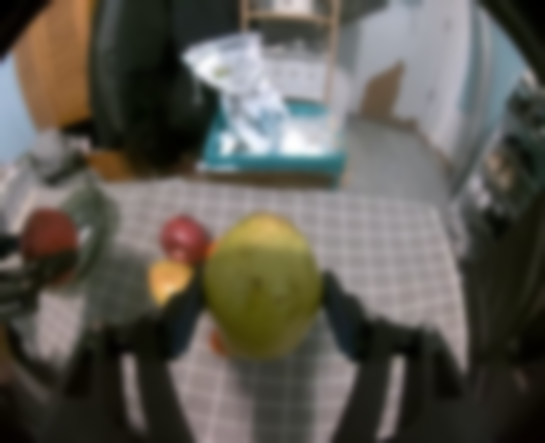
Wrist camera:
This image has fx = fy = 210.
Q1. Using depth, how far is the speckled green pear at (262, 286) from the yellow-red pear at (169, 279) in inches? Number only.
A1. 7.0

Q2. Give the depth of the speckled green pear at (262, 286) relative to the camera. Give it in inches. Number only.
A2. 3.2

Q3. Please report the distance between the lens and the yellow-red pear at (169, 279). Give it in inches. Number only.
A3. 8.5

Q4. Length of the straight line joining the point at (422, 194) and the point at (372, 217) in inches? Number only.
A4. 35.8

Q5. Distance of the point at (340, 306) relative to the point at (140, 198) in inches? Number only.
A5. 15.2

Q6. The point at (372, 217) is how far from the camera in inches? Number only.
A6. 13.1

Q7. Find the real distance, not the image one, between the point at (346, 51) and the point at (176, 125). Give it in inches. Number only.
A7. 32.1

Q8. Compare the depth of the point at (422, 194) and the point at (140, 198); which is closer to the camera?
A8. point at (140, 198)

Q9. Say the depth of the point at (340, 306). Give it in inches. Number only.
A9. 3.1

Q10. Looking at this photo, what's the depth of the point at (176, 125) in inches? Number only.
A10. 23.6

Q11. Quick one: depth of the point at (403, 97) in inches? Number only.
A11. 44.7

